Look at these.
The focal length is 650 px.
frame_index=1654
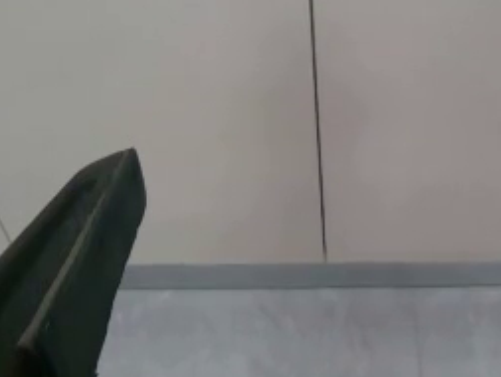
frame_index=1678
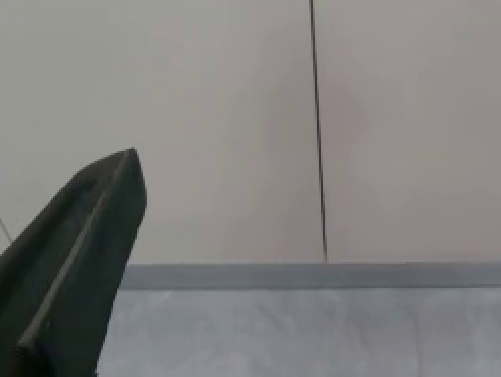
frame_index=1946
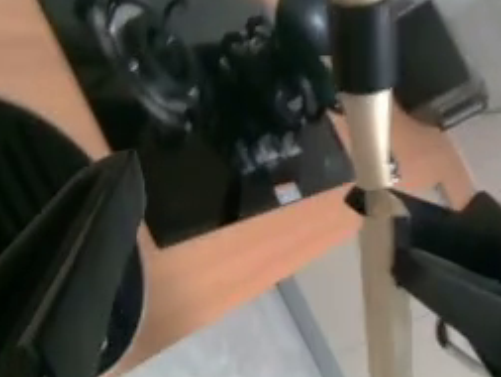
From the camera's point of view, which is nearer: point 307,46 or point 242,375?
It's point 307,46.

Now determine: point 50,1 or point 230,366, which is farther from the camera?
Point 230,366 is further away.

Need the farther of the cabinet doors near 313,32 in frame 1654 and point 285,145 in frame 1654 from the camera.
Point 285,145 in frame 1654, by depth.

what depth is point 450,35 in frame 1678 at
The depth is 24.8 in.

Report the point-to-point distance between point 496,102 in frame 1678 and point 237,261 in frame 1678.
I get 15.8 in.

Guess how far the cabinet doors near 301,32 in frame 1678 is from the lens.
The camera is 25.4 in from the cabinet doors near 301,32 in frame 1678.

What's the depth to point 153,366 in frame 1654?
It's 36.8 in away.

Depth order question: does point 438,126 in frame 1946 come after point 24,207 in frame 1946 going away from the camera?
Yes.

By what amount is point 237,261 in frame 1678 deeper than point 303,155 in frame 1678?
5.3 in, approximately.

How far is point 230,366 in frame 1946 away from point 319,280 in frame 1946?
~20.6 in

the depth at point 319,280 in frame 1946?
It's roughly 97.6 in from the lens.

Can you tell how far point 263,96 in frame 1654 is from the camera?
The depth is 27.6 in.

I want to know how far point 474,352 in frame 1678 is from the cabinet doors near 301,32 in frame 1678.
I'd say 20.5 in.

